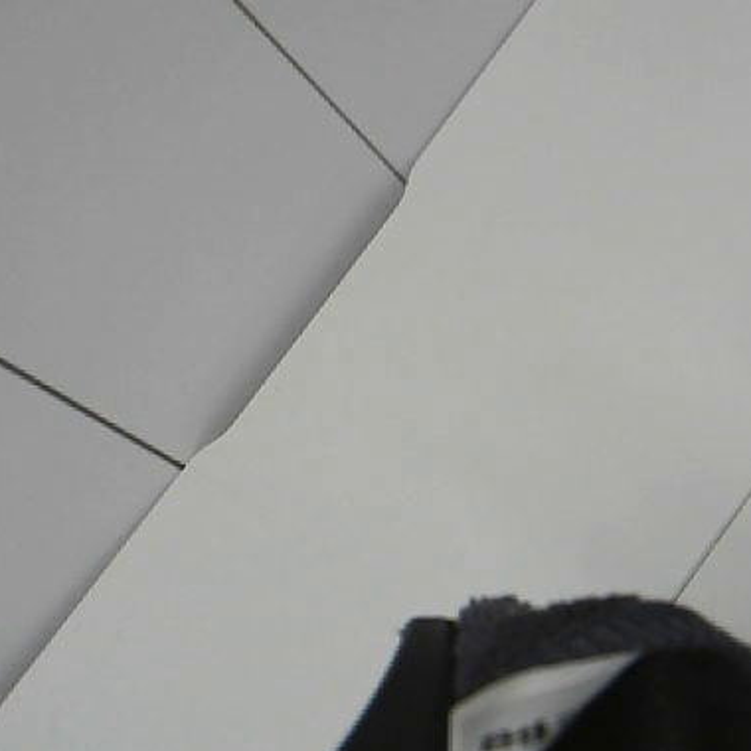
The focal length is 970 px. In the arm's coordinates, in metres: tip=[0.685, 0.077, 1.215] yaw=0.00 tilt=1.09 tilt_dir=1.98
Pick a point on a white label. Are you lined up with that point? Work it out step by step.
White label: pixel (510, 722)
Going straight down, the gripper lands: right of the image
Offset right in the image ≈ 0.020 m (measured in the arm's xy plane; from this camera angle, the point appears left of the landing spot)
Offset up in the image ≈ -0.013 m
Image right, in the arm's axes = (cos(yaw), sin(yaw)) = (cos(0.00), sin(0.00)) = (1.000, 0.000)
Image up, in the arm's axes = (-sin(yaw), cos(yaw)) = (0.000, 1.000)
Move = offset right · image right + offset up · image up = 0.020 · (1.000, 0.000) + (-0.013) · (0.000, 1.000) = (0.020, -0.013) m
Goal = tip + move = (0.685, 0.077) + (0.020, -0.013) = (0.705, 0.064) m
Distance to move = √(0.020² + (-0.013)²) = 0.024 m
Lined up (within 0.02 m)? 0.024 ≥ 0.02, so no
